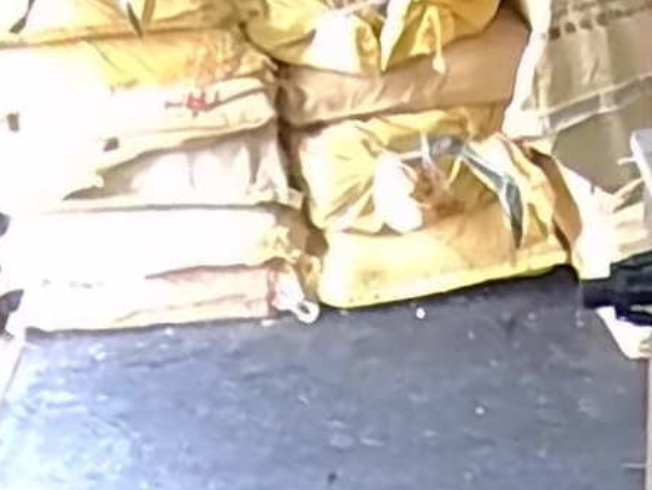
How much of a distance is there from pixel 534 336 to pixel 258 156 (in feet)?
1.776

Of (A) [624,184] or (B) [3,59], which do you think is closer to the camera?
(A) [624,184]

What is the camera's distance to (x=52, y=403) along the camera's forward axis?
6.078 ft

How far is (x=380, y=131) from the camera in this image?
71.83 inches

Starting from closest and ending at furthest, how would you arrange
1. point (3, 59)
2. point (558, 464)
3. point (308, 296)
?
1. point (558, 464)
2. point (3, 59)
3. point (308, 296)

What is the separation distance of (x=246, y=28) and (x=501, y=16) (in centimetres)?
42.7

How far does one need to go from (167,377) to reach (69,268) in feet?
0.833

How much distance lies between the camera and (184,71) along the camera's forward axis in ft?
5.765

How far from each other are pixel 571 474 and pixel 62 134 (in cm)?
93.4

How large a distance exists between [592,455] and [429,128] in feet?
1.927

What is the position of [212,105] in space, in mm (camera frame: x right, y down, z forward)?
(-176, -220, 1769)

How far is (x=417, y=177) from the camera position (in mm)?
1837

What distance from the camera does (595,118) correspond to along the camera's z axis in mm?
1547

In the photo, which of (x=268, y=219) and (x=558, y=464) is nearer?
(x=558, y=464)

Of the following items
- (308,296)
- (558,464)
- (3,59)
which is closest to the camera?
(558,464)

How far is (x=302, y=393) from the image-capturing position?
176.9 centimetres

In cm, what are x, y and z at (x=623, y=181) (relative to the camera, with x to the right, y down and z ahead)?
(43.4, -9.1, 159.7)

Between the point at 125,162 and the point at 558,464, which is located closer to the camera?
the point at 558,464

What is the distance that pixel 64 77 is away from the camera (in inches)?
70.08

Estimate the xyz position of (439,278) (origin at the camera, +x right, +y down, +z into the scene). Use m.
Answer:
(0.194, 0.058, 1.906)

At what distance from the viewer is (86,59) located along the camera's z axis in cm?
176.7

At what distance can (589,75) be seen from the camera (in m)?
1.516

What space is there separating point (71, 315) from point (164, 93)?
0.463m
